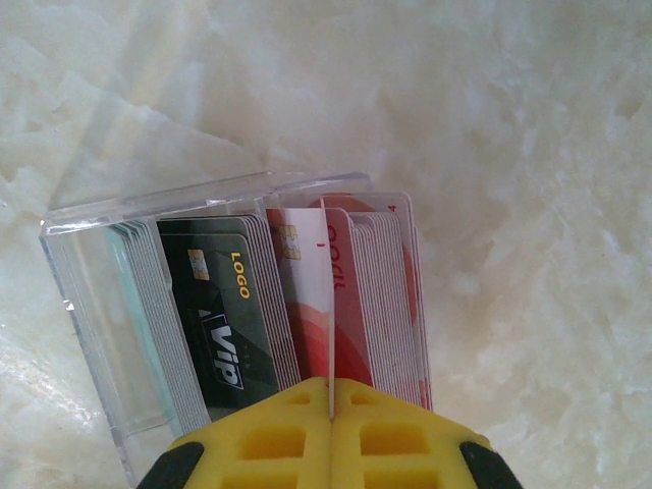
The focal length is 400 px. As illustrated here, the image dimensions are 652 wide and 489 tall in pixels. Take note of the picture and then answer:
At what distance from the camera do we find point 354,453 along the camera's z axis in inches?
2.39

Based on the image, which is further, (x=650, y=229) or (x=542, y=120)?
(x=650, y=229)

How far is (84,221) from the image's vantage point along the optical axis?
162 mm

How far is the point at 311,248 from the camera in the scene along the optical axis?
4.66 inches

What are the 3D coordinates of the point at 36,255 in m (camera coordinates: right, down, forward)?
(-0.117, 0.003, 0.160)

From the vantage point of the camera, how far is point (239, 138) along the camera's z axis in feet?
0.555

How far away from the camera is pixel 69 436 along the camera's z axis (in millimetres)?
179

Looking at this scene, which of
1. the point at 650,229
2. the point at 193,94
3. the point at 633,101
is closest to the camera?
the point at 193,94

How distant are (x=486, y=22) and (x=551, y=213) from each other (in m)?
0.102

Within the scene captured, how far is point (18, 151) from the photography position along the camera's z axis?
152 mm

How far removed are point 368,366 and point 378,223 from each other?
0.136ft

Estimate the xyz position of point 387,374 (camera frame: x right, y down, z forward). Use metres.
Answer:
(0.018, 0.037, 0.117)

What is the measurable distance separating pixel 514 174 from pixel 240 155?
13.7 centimetres

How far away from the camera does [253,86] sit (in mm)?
166

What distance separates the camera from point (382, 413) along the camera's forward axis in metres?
0.073

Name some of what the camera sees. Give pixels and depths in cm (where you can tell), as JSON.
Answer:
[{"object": "thin red-and-white credit card", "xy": [331, 307], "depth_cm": 11.4}, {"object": "clear box", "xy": [93, 307]}]

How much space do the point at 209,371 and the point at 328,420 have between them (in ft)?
0.311
